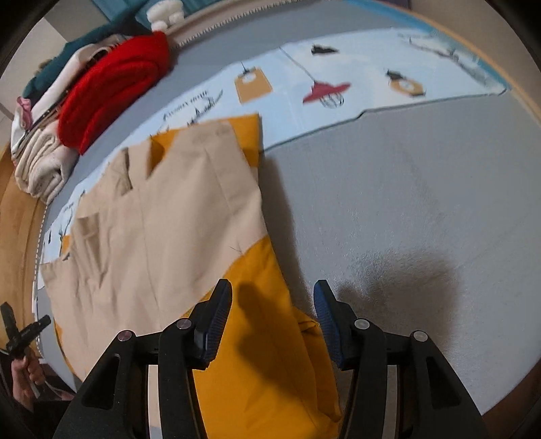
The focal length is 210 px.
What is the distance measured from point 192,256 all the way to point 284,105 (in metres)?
0.238

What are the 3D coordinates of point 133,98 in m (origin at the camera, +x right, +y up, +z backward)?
(-0.521, 0.496, -0.544)

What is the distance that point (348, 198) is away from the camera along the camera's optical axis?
18.8cm

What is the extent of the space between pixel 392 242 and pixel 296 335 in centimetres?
11.2

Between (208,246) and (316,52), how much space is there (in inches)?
16.11

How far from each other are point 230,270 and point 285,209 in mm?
86

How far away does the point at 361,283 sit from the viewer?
0.523 feet

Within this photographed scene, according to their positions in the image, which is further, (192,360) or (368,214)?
(368,214)

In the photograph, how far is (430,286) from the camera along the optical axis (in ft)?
0.444

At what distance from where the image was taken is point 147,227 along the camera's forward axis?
19.0 cm

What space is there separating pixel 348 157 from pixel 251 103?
0.615 ft

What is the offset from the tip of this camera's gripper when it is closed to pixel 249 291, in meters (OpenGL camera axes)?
(-0.016, -0.006, -0.010)

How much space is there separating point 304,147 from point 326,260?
13.1 cm

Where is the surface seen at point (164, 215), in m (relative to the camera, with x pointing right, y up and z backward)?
(-0.104, 0.013, -0.184)

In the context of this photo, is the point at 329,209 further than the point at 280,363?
Yes

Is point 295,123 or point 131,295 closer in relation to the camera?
point 131,295

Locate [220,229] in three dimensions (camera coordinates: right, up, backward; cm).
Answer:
(-4.2, 0.0, -16.7)

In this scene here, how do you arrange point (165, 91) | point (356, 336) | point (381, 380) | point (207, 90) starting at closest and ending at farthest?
point (381, 380) < point (356, 336) < point (207, 90) < point (165, 91)

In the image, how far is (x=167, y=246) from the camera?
0.173 meters

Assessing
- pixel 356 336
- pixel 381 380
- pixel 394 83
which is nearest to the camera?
pixel 381 380

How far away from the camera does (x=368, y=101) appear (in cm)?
21.9

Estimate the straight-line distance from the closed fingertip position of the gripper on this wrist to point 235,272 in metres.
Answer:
0.035

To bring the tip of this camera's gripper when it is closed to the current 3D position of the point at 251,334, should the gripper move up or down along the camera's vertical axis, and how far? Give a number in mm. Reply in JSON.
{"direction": "down", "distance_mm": 33}

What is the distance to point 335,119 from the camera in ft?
0.739

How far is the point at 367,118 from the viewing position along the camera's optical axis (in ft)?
0.690

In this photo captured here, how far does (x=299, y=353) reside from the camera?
0.120 metres

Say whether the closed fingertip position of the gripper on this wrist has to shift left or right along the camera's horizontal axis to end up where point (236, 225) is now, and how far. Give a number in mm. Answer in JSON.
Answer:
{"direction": "left", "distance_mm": 29}
